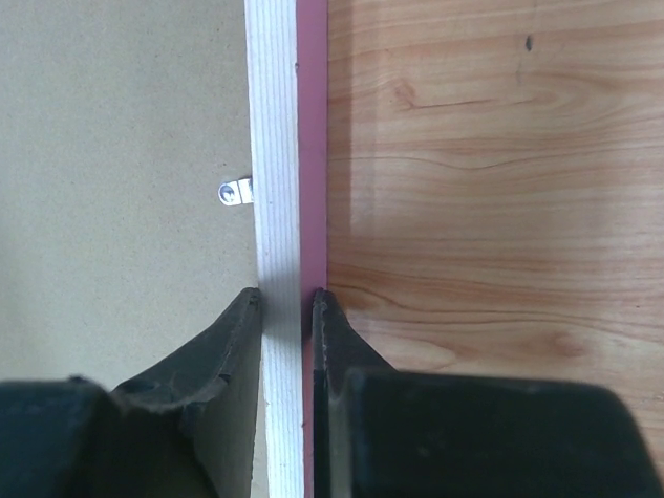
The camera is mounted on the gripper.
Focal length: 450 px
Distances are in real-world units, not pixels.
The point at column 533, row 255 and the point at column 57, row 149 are 7.5 inches apart.
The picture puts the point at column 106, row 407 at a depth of 1.5 inches.
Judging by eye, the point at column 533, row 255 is 5.0 inches from the camera.
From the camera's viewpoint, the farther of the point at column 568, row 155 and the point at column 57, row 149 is the point at column 57, row 149.
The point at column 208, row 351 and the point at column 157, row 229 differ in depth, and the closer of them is the point at column 208, row 351.
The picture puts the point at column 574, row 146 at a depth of 4.5 inches.
